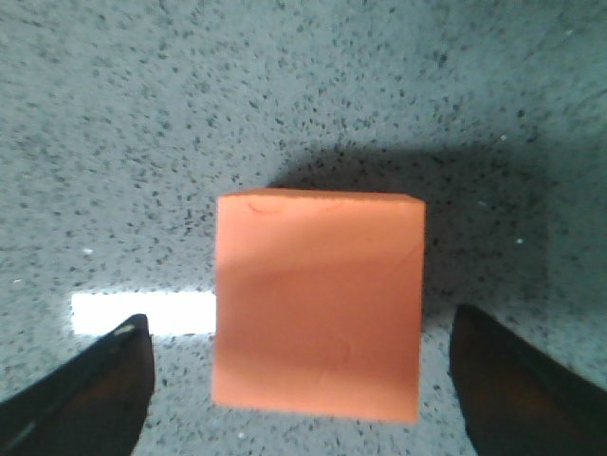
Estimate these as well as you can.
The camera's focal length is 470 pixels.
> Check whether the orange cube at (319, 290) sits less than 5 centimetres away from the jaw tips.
yes
